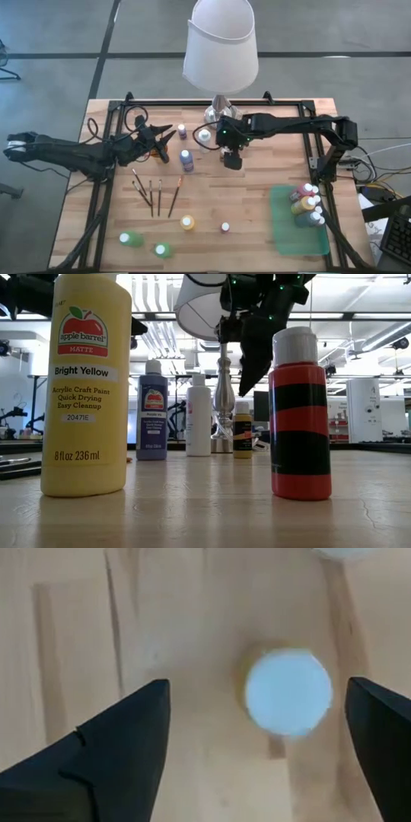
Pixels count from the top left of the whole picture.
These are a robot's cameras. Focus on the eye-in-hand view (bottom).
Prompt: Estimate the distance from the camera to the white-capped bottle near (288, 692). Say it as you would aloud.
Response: Twelve centimetres

